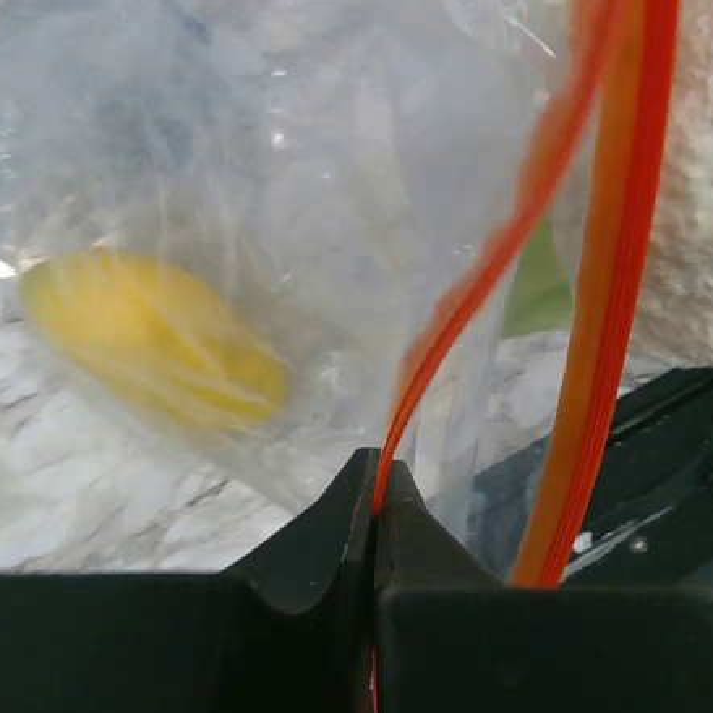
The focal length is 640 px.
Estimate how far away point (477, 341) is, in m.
0.367
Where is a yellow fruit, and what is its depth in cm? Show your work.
Pixel: (138, 321)
Edges: (55, 258), (265, 419)
Apparent size = √((265 − 55)² + (419 − 258)²) = 265 px
True size ≈ 12.8 cm
Distance = focal length × true size ÷ apparent size = 640 × 12.8 ÷ 265 = 30.9 cm
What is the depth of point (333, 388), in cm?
35.3
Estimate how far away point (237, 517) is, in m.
0.357
